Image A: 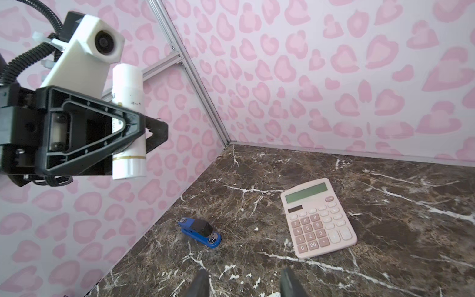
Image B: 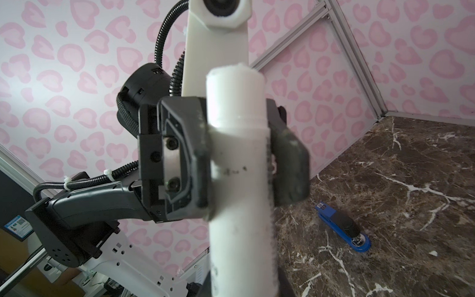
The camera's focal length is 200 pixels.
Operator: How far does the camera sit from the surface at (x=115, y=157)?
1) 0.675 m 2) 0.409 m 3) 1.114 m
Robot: 1
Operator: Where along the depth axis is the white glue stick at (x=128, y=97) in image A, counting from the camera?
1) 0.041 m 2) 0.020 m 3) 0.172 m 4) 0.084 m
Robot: 3
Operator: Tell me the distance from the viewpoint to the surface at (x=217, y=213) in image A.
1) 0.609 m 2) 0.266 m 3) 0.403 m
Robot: 1
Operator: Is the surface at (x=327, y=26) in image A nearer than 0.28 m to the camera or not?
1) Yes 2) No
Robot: 2
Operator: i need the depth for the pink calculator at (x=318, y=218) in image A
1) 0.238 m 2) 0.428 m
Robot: 2
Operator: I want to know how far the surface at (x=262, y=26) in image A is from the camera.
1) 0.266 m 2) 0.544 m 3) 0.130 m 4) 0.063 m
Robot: 2
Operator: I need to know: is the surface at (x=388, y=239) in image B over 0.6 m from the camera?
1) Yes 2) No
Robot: 2
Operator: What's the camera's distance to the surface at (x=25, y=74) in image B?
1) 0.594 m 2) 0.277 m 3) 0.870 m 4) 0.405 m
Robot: 1
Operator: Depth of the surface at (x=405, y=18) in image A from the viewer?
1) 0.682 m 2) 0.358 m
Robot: 2
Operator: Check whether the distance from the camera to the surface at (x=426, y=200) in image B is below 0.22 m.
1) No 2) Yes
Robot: 1
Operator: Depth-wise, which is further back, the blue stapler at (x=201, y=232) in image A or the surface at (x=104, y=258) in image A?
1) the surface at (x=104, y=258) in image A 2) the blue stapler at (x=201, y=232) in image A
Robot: 1
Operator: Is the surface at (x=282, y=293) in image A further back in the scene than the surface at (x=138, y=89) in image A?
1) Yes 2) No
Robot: 2
